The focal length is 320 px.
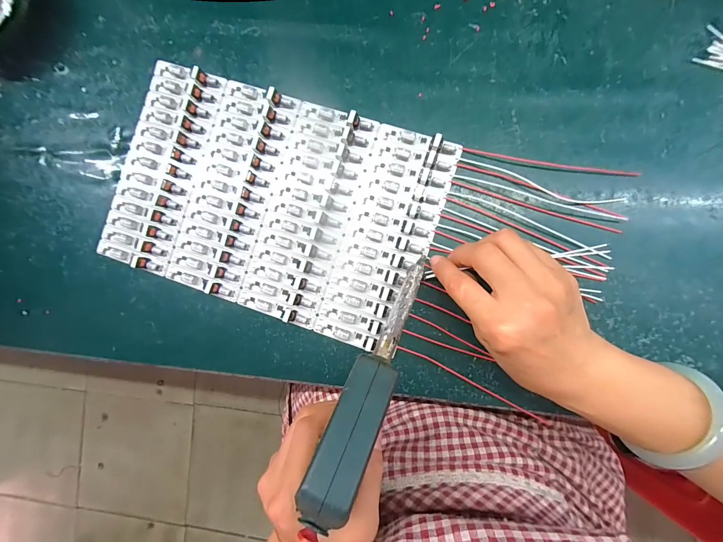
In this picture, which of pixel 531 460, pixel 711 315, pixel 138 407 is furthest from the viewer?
pixel 138 407

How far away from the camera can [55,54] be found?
1.043ft

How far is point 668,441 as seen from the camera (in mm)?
205

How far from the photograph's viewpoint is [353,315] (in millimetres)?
282

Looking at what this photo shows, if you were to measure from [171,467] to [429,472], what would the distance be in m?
1.13

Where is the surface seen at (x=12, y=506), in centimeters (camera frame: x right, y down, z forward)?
(-124.1, 83.6, 114.5)

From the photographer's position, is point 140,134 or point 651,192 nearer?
point 651,192

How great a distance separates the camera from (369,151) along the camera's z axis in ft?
0.93

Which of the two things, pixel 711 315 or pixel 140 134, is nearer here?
pixel 711 315

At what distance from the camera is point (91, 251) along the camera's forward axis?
0.31 m

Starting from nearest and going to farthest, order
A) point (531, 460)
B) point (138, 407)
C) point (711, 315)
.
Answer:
point (711, 315), point (531, 460), point (138, 407)

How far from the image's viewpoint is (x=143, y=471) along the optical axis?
3.549 ft

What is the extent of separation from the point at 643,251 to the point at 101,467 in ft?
5.08

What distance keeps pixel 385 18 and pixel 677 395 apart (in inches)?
14.18

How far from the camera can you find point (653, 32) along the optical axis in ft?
0.86

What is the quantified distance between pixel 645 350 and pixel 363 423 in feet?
0.79

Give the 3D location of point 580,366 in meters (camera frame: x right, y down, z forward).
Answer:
(0.143, 0.063, 0.211)

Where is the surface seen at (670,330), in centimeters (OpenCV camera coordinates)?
(24.5, 4.7, 25.5)

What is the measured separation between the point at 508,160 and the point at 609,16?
5.54 inches

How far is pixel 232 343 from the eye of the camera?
30.1 centimetres

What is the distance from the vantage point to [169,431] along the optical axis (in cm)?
105.6

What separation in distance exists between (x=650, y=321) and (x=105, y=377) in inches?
54.31

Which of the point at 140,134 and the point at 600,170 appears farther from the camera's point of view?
the point at 140,134
